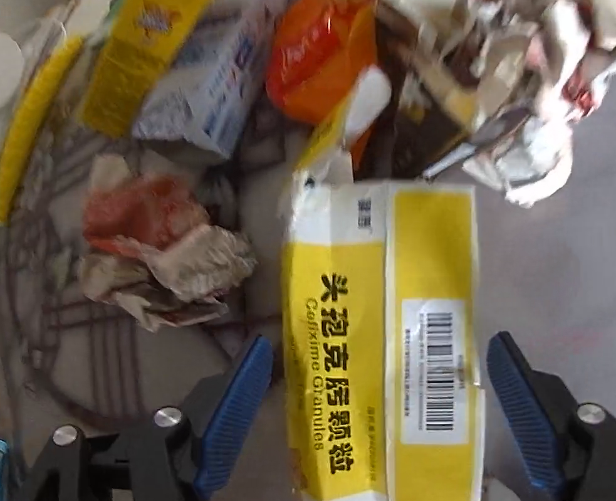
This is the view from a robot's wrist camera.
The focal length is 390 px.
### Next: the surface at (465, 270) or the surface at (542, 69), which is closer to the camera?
surface at (542, 69)

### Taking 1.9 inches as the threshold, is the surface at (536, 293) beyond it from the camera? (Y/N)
Y

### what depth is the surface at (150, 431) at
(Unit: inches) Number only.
2.9

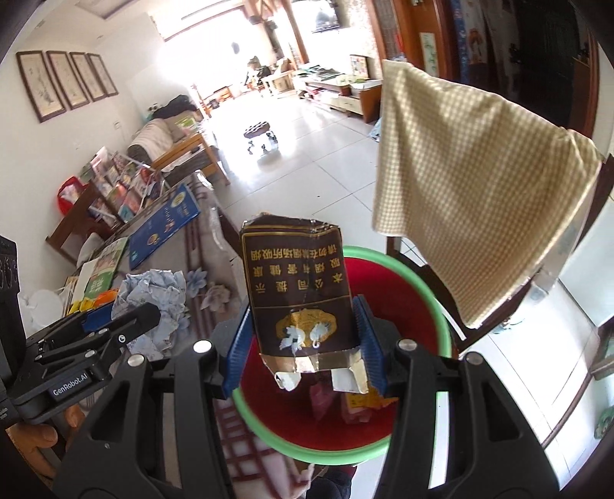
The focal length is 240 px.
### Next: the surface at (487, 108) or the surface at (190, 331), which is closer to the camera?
surface at (487, 108)

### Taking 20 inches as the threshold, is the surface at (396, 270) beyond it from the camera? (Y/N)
N

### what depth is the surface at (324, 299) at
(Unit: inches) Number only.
4.1

